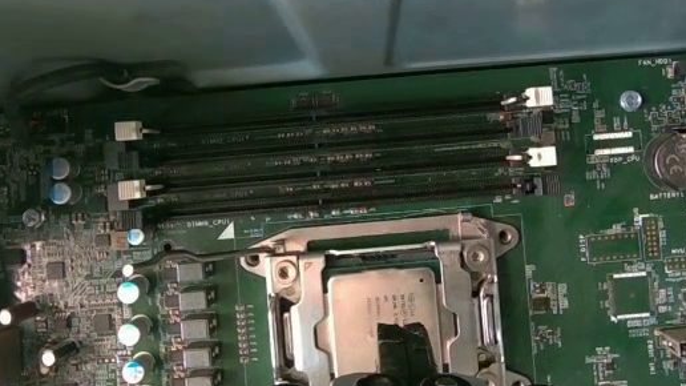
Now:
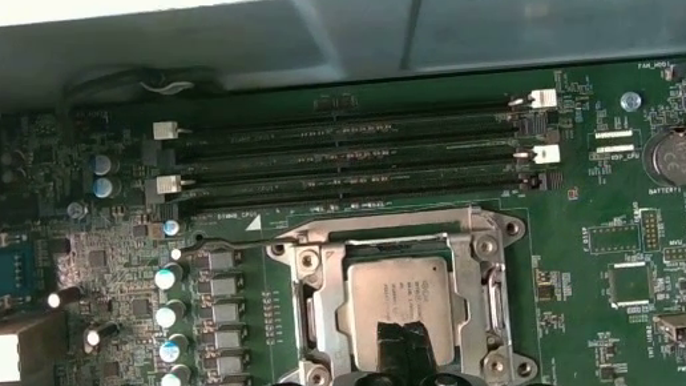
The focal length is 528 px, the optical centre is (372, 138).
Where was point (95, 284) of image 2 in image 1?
[52, 298]
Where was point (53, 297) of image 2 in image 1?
[5, 313]
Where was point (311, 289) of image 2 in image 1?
[288, 303]
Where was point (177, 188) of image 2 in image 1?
[141, 194]
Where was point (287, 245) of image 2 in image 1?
[263, 255]
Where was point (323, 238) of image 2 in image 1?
[301, 248]
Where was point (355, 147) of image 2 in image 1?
[336, 148]
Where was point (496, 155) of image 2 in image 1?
[488, 157]
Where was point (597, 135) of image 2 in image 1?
[595, 136]
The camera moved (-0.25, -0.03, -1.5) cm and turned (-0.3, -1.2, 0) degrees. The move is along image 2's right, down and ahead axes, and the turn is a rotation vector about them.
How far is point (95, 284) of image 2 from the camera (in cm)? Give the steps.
In image 1: (52, 298)
Lens distortion: small
With the camera's turn undone = (52, 298) rotated by (0.3, 1.2, 0) degrees = (67, 293)
Shift in x = 67 − 95 = -28 px
Pixels from centre = 67 − 372 = -305 px
Depth = (focal length × move right − pixels from centre × move ahead) ÷ shift = (528 × (-0.25) − (-305) × (-1.5)) ÷ (-28) = (-132 − 457.5) ÷ (-28) = -589.5 ÷ (-28) = 21.1 cm
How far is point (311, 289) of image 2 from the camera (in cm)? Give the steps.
In image 1: (288, 303)
Lens distortion: small
With the camera's turn undone = (288, 303) rotated by (0.3, 1.2, 0) degrees = (299, 299)
Shift in x = 299 − 311 = -12 px
Pixels from centre = 299 − 372 = -73 px
Depth = (focal length × move right − pixels from centre × move ahead) ÷ shift = (528 × (-0.25) − (-73) × (-1.5)) ÷ (-12) = (-132 − 109.5) ÷ (-12) = -241.5 ÷ (-12) = 20.1 cm
